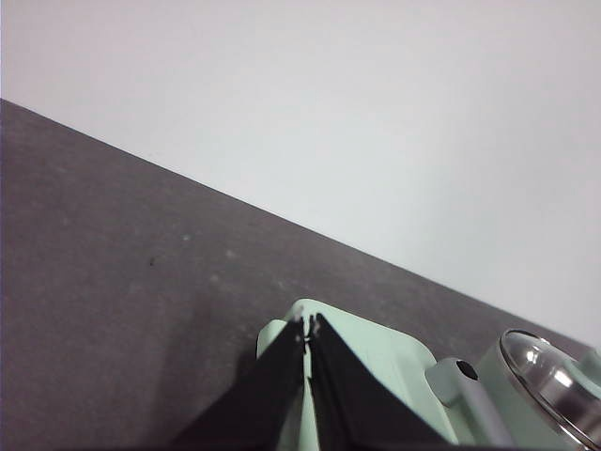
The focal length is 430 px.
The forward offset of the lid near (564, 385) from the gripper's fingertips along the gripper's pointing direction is 20.3 cm.
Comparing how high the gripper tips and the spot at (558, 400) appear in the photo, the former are higher.
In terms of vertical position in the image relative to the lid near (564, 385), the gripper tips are further up.
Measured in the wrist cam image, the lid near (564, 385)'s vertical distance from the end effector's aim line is 20.4 cm down.
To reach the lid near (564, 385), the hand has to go right.
